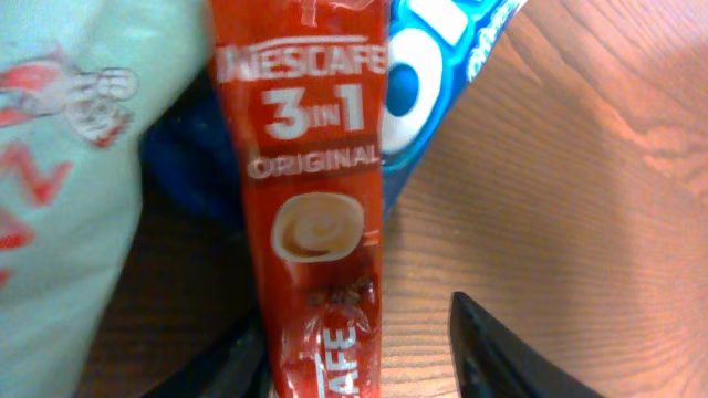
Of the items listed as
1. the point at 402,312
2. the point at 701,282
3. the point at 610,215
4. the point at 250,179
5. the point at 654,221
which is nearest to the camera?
the point at 250,179

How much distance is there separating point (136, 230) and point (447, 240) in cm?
10.5

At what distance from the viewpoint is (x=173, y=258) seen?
3.38 inches

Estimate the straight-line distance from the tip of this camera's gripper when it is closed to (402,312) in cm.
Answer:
3.8

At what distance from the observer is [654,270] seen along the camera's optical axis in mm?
264

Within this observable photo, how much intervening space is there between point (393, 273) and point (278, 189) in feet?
0.238

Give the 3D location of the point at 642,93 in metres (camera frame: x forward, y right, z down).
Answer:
(0.242, 0.199, -0.071)

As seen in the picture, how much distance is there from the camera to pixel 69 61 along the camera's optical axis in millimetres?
49

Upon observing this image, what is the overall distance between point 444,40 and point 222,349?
0.277 ft

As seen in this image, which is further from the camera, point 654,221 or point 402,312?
point 654,221

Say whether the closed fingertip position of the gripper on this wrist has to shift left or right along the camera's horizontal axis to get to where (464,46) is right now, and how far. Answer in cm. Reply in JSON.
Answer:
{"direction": "right", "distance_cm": 2.9}

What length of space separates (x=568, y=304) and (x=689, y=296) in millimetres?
220

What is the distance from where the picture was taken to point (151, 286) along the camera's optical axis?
8.4cm

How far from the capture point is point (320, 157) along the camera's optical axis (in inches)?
2.51

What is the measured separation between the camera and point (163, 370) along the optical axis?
0.282ft

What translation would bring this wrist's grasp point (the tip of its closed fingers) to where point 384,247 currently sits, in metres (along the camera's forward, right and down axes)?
(0.028, 0.012, -0.018)

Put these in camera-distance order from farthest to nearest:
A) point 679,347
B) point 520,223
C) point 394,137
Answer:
point 679,347 → point 520,223 → point 394,137

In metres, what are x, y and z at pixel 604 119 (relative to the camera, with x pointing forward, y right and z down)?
(0.211, 0.151, -0.046)

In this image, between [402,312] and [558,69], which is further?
[558,69]

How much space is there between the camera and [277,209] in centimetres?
6.5

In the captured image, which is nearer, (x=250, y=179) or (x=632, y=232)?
(x=250, y=179)

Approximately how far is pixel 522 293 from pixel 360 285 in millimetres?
128

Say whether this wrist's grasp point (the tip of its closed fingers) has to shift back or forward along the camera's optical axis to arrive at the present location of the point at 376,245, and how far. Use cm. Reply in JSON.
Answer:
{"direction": "back", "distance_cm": 2.2}

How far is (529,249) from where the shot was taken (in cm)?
17.1

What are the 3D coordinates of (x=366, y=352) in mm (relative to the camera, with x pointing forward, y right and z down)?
(78, 3, 34)

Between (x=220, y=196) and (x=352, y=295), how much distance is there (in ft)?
0.113

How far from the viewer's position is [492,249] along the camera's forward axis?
0.155m
